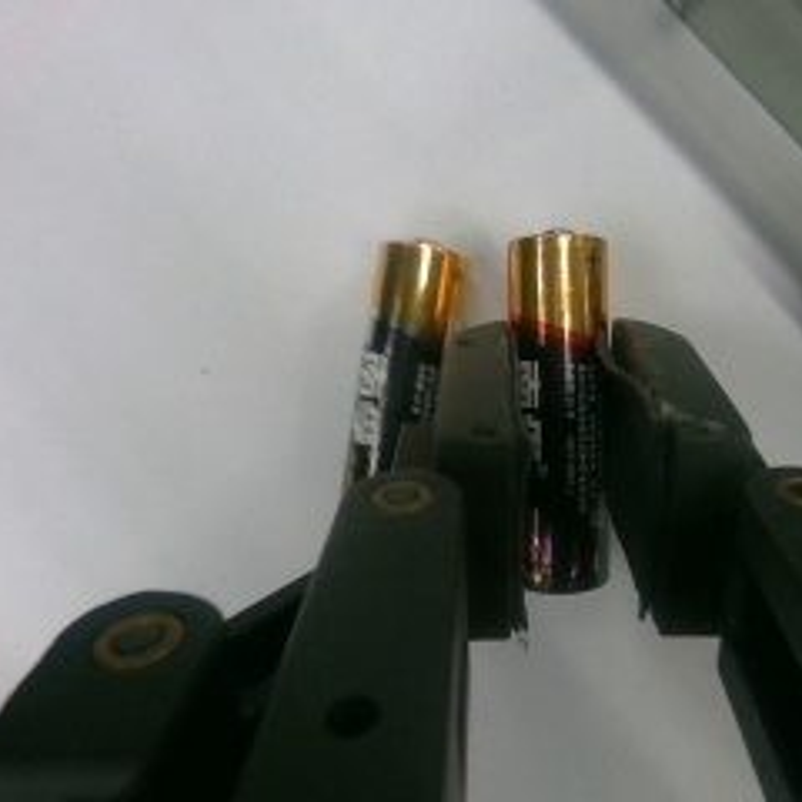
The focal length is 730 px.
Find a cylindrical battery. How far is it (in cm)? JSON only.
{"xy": [559, 258], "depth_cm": 9.1}
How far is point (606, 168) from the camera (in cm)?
11.6
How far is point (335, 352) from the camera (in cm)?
12.1
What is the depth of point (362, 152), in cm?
11.9
